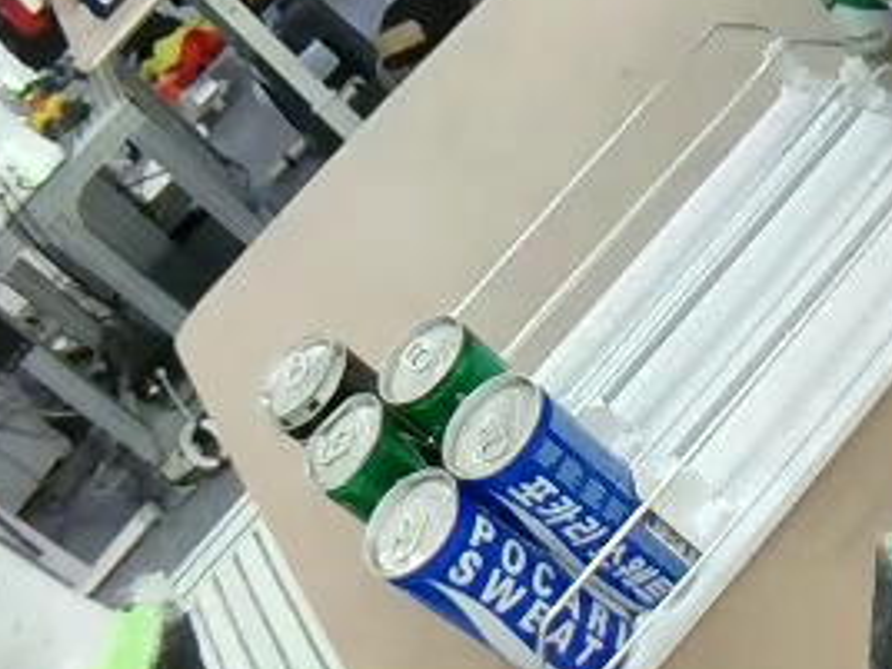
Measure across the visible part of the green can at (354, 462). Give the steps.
Real size ≈ 4.7 cm
Edge pixels: (324, 490), (398, 423)
Size in the image = sqrt((398 - 324)^2 + (490 - 423)^2) = 100 px
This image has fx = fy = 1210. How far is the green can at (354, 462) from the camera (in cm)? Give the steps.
Depth = focal length * real size / size in the image = 1210 * 4.7 / 100 = 56.9 cm
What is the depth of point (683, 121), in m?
0.83
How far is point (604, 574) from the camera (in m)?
0.53
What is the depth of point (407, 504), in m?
0.50
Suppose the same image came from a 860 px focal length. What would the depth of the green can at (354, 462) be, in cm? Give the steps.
Depth = focal length * real size / size in the image = 860 * 4.7 / 100 = 40.4 cm
